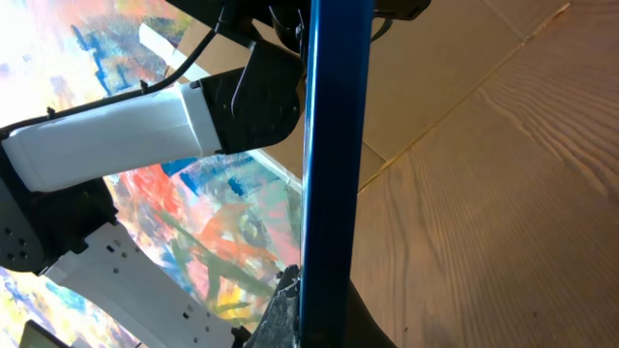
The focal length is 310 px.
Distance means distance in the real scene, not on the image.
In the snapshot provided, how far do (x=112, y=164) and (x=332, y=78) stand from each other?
252mm

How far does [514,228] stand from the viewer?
35.2 cm

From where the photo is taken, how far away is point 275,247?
103.6 centimetres

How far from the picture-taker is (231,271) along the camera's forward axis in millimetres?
1125

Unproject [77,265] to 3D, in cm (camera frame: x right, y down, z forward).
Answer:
(-20.9, 8.5, 28.4)

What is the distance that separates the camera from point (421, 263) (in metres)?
0.447

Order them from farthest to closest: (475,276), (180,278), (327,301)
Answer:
(180,278), (475,276), (327,301)

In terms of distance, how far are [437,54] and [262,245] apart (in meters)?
0.752

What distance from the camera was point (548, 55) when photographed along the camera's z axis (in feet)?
1.732

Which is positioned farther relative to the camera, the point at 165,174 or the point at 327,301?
the point at 165,174

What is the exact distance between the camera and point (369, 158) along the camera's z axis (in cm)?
81.9

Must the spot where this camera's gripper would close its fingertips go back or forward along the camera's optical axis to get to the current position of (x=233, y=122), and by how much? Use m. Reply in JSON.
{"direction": "forward", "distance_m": 0.122}

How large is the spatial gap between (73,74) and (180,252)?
0.660 meters

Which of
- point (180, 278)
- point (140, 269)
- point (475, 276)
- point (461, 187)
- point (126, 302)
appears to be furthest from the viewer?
point (180, 278)

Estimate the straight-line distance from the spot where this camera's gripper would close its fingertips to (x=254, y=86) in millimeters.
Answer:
148

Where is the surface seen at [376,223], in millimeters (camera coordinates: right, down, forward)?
(145, 106, 648)

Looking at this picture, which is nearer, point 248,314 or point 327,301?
point 327,301

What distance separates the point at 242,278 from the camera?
1.131m

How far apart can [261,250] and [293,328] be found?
102.8 cm

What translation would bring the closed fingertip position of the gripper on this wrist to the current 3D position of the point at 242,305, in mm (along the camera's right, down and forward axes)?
(-244, 474, 1095)

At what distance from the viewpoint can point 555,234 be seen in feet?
1.005

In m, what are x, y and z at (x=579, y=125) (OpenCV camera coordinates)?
(0.327, -0.057, 0.372)

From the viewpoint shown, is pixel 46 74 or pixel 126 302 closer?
pixel 126 302

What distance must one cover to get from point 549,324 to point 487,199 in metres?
0.188

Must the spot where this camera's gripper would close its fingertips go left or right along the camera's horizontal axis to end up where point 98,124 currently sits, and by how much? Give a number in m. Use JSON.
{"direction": "left", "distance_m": 0.156}

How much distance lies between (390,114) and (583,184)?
1.550ft

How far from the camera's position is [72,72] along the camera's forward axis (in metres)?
0.904
